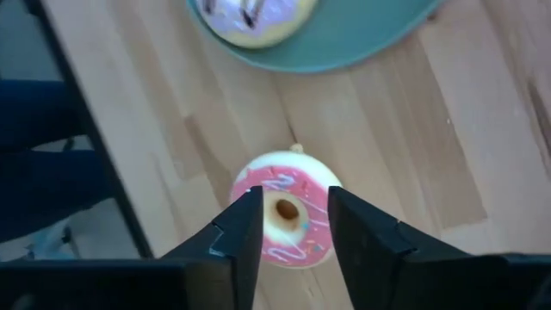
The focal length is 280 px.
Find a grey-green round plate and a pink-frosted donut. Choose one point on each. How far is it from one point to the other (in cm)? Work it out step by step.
Grey-green round plate: pixel (353, 27), depth: about 17.2 cm
Pink-frosted donut: pixel (295, 179), depth: about 18.3 cm
Difference across the image: about 10.1 cm
Depth difference = 18.3 - 17.2 = 1.1 cm
Distance = sqrt(difference across the image^2 + depth difference^2) = sqrt(10.1^2 + 1.1^2) = 10.2 cm
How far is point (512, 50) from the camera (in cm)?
14.8
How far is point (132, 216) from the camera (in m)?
0.282
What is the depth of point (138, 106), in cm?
25.3
